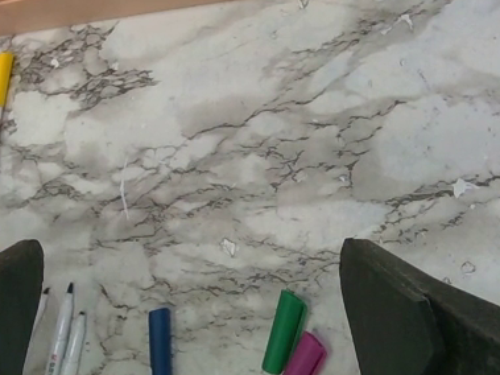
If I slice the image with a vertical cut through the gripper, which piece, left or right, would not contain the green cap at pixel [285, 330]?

left

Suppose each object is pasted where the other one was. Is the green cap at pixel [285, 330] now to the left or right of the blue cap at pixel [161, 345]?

left

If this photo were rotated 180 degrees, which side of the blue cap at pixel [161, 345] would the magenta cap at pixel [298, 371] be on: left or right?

left

